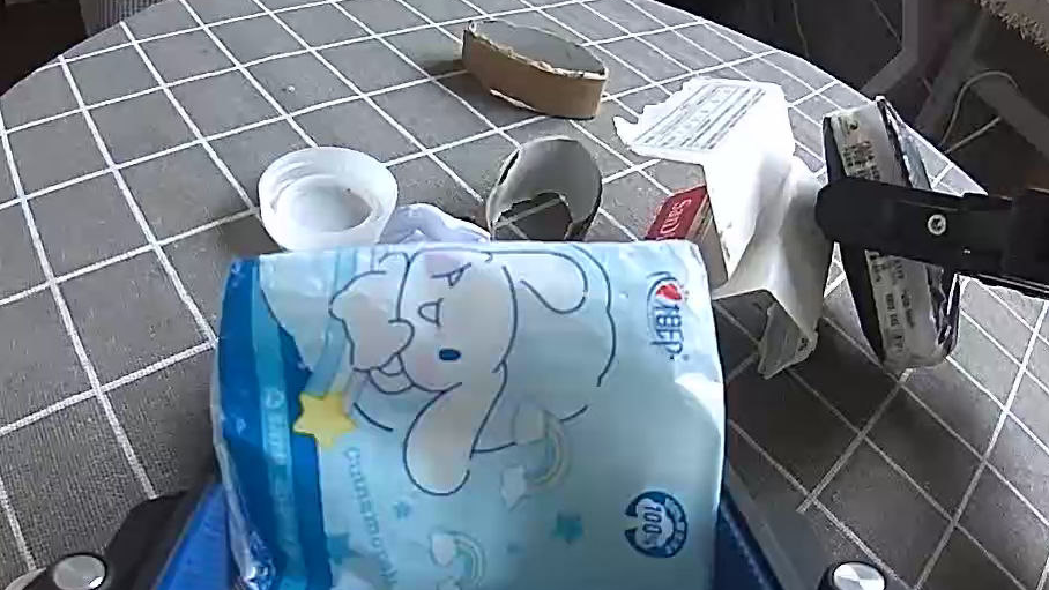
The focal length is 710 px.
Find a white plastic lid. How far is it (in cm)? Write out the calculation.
Location: (325, 198)
Opposite edges: (259, 204), (397, 190)
Size in the image = sqrt((397 - 259)**2 + (204 - 190)**2) = 139 px
Physical size ~ 4.1 cm
Depth = focal length * physical size / size in the image = 710 * 4.1 / 139 = 20.9 cm
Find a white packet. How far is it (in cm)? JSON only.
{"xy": [738, 169], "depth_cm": 16.9}
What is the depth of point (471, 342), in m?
0.097
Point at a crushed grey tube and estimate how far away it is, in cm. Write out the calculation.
Location: (548, 192)
Opposite edges: (497, 181), (603, 192)
Size in the image = sqrt((603 - 497)**2 + (192 - 181)**2) = 107 px
Physical size ~ 3.4 cm
Depth = focal length * physical size / size in the image = 710 * 3.4 / 107 = 22.6 cm
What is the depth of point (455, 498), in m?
0.096
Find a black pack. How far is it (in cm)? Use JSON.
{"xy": [916, 316], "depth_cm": 15.9}
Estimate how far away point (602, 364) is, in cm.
9.7
